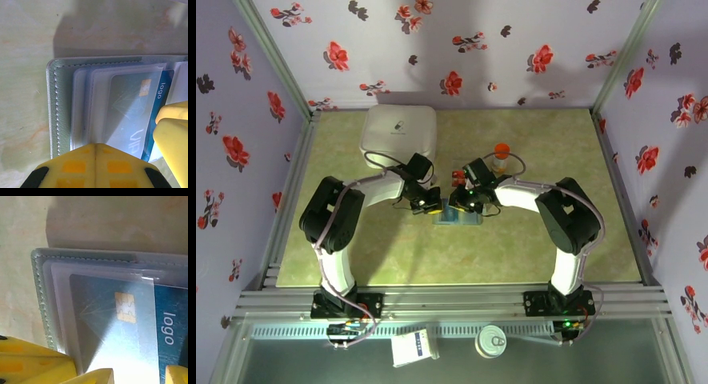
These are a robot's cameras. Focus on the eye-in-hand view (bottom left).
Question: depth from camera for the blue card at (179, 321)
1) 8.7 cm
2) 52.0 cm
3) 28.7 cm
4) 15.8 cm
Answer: 1)

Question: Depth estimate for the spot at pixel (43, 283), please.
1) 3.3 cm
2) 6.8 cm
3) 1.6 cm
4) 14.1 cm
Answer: 4)

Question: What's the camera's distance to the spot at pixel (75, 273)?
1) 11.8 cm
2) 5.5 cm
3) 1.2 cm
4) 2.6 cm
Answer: 1)

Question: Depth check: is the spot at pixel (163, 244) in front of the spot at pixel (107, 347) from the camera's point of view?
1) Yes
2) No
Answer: 1)

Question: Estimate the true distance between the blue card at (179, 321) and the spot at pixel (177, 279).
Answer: 1.3 cm

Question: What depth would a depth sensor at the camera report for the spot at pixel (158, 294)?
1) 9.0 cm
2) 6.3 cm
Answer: 1)

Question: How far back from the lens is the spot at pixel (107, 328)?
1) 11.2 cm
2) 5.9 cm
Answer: 1)

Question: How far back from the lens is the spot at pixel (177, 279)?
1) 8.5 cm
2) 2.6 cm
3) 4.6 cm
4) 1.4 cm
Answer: 1)

